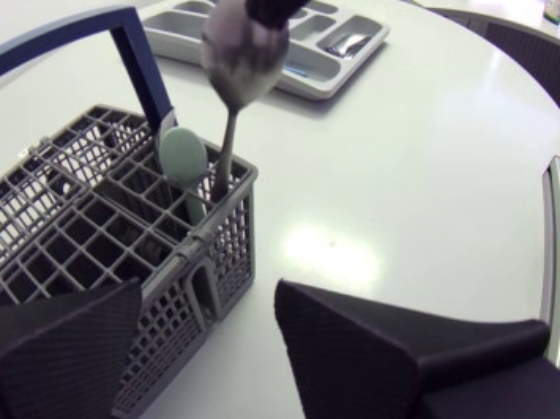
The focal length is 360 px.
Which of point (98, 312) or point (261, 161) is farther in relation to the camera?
point (261, 161)

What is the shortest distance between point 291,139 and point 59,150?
252 millimetres

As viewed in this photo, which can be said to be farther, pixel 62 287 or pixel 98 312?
pixel 62 287

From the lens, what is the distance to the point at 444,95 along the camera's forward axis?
1.547ft

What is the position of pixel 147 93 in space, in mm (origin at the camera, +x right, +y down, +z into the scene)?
(-72, -65, 182)

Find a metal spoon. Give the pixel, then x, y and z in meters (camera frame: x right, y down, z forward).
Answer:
[242, 48], at (-0.009, -0.046, 0.093)

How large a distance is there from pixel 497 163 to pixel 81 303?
17.90 inches

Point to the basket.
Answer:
[33,226]

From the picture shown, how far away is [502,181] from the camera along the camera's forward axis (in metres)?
0.364

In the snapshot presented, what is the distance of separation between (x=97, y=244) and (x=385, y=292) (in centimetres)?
22.0

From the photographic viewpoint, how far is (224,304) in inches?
9.57

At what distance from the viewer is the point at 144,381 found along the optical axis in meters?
0.185

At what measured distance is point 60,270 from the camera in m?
0.147

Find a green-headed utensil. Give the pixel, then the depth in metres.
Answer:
[183, 156], 0.168 metres

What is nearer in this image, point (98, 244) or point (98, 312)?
point (98, 312)

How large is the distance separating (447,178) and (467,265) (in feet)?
0.352

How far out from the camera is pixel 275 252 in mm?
301

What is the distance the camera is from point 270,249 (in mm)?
302

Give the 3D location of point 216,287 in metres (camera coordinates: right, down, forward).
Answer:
(-0.038, 0.048, 0.213)

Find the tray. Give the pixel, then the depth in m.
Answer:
(339, 60), 0.452 m

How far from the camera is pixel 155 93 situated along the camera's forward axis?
0.602 ft
